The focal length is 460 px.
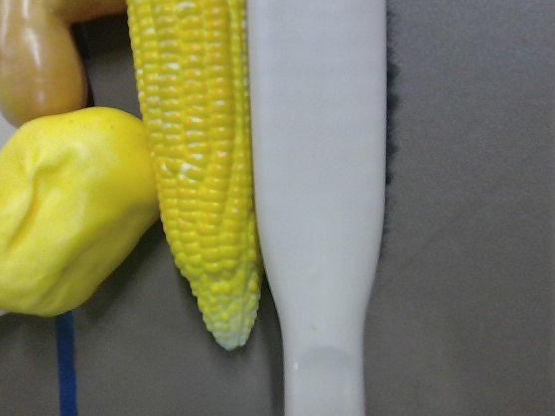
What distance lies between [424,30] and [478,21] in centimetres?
1.9

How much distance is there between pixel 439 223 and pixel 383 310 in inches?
1.63

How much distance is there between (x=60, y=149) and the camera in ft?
0.510

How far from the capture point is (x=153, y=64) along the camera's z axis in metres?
0.150

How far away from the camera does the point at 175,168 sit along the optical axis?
0.153m

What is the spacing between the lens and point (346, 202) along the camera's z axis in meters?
0.114

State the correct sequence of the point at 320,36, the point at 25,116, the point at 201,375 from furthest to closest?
the point at 201,375 → the point at 25,116 → the point at 320,36

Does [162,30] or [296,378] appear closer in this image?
[296,378]

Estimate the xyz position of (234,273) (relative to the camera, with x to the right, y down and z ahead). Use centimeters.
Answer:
(-1.5, 2.2, 15.7)

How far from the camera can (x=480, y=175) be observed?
17.4 centimetres

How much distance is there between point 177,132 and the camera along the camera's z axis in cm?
15.1

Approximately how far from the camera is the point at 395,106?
7.02 inches

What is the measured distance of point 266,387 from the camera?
200 mm

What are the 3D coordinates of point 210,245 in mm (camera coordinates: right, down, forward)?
(-22, 13, 154)

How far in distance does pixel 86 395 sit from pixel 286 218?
0.536 feet

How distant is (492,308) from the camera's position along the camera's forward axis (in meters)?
0.178

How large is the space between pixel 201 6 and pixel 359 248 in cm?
8.9

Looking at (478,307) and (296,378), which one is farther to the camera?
(478,307)

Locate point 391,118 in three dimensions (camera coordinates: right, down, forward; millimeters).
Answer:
(45, -35, 179)

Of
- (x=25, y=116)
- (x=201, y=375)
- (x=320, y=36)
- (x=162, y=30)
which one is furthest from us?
(x=201, y=375)

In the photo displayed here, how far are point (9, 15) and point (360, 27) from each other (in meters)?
0.138

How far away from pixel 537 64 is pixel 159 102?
13.6 centimetres

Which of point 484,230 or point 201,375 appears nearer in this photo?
point 484,230
